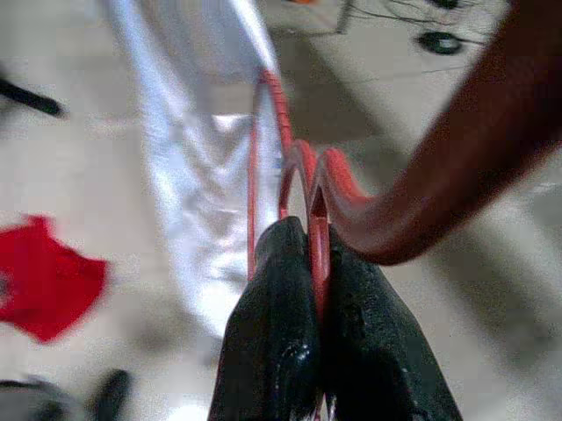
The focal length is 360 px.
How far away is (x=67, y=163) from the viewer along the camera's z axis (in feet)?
3.075

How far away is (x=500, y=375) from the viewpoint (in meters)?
0.800

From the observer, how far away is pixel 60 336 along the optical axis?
2.428 feet

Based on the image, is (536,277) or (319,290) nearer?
(319,290)

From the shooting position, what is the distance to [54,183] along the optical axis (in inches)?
35.54

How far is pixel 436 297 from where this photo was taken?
862 mm

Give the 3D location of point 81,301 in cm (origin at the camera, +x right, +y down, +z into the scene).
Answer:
(-43.0, 20.5, 77.2)

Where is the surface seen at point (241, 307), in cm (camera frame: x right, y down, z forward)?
(-0.7, 1.8, 6.4)

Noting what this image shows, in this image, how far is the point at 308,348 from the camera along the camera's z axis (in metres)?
0.057

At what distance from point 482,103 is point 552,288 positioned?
43.48 inches

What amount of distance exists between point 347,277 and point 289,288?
0.011 m

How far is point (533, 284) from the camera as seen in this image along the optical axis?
2.960ft

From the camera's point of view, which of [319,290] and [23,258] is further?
[23,258]

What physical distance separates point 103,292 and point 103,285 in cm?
1.6

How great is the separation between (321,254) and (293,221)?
1.4cm

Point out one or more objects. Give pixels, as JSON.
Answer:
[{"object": "red hanger", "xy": [318, 220]}]

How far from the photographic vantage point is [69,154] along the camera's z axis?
0.952 metres

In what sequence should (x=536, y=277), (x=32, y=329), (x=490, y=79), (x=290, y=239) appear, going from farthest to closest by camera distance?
(x=536, y=277)
(x=32, y=329)
(x=290, y=239)
(x=490, y=79)
